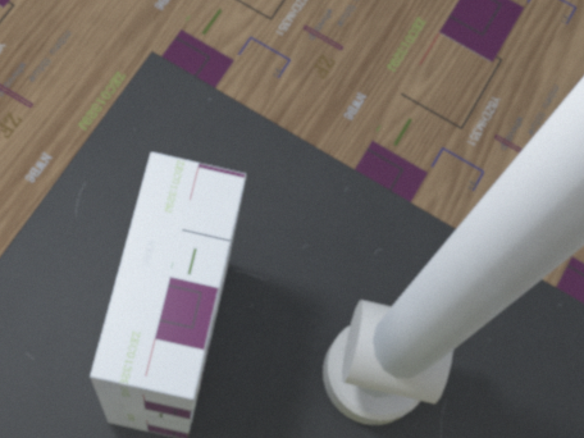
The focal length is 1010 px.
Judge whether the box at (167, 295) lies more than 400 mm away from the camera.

Yes

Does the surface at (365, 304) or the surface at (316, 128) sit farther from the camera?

The surface at (316, 128)

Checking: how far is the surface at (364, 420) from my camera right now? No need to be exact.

About 850 mm

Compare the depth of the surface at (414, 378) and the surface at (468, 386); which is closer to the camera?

The surface at (414, 378)

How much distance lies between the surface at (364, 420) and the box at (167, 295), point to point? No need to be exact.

About 266 mm

